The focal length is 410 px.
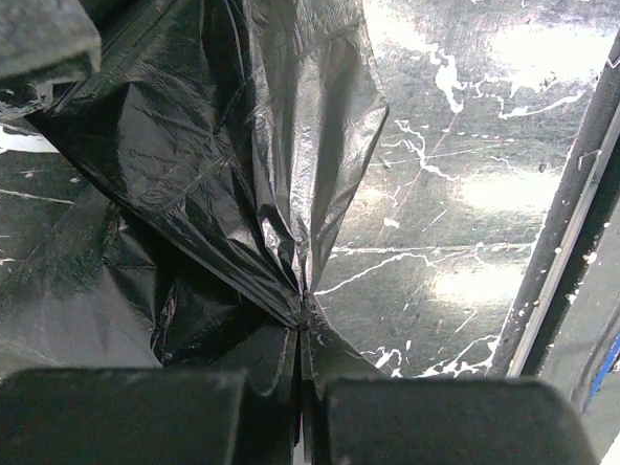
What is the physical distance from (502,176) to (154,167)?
0.154m

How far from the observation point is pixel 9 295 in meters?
0.141

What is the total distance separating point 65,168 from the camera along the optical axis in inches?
5.35

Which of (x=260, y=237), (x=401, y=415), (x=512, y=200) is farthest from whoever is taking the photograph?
(x=512, y=200)

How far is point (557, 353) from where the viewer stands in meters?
0.267

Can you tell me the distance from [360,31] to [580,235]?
0.186 metres

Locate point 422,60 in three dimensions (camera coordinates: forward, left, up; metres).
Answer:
(0.157, -0.043, 0.065)

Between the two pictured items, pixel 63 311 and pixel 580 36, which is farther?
pixel 580 36

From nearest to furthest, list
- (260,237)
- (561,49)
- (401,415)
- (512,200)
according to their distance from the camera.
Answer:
(401,415)
(260,237)
(561,49)
(512,200)

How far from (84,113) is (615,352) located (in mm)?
346

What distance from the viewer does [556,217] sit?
228mm

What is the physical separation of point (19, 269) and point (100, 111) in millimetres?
71

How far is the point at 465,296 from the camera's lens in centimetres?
22.0

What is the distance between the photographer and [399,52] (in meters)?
0.153

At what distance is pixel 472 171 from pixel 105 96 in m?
0.150

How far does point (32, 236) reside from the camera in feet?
0.464

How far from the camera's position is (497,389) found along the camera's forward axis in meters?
0.033

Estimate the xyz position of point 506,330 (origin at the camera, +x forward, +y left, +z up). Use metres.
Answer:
(0.248, -0.120, -0.060)

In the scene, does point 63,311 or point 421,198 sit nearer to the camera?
point 63,311

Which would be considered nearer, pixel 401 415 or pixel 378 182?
pixel 401 415

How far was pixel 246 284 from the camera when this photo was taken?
11.2cm

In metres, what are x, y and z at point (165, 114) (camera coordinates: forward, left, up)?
(0.118, 0.042, 0.034)

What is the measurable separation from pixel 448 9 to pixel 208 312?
0.448 feet
